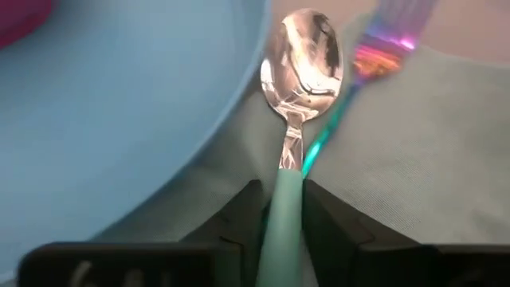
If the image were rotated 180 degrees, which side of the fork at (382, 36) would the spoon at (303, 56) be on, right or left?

Right.

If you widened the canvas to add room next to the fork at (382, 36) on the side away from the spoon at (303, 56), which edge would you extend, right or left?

Right.

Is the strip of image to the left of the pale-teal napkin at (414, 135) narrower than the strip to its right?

No.

